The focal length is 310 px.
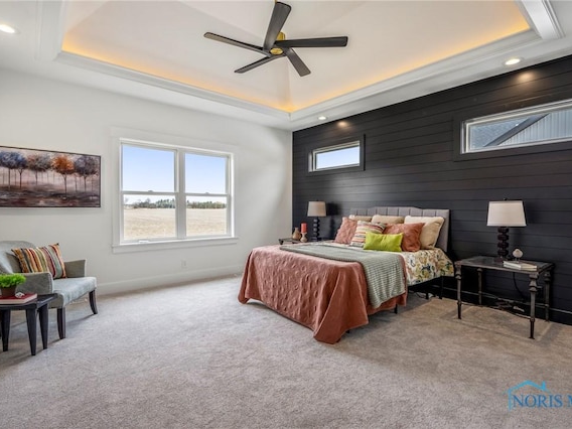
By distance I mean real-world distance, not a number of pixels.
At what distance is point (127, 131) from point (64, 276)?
2.11 m

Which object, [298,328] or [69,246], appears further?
[69,246]

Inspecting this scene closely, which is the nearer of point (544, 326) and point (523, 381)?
point (523, 381)

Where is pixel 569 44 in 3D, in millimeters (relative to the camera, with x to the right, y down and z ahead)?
(2684, -1606, 2850)

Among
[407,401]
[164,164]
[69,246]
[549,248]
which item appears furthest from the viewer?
[164,164]

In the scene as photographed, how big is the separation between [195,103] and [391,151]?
9.92ft

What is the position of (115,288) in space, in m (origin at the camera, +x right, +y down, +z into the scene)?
(-2.33, 1.01, 4.27)

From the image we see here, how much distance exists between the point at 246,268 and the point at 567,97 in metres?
3.89

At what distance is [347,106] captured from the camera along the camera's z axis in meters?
4.72

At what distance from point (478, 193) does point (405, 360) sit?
2399 millimetres

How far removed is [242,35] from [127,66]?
4.81 feet

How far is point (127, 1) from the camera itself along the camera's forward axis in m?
3.25

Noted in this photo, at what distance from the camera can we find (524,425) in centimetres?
163

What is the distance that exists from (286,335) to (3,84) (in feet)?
13.6

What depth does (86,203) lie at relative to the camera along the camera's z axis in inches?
158

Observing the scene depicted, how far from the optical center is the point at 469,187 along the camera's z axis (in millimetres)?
3774

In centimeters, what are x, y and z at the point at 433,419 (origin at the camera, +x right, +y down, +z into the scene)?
(82, 113, 168)

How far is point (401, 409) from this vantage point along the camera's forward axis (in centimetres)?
177

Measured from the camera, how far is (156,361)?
238cm

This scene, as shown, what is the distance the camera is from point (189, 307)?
143 inches

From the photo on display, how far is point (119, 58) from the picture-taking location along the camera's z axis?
3.69m

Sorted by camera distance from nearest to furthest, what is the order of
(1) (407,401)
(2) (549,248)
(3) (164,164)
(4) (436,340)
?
(1) (407,401) → (4) (436,340) → (2) (549,248) → (3) (164,164)
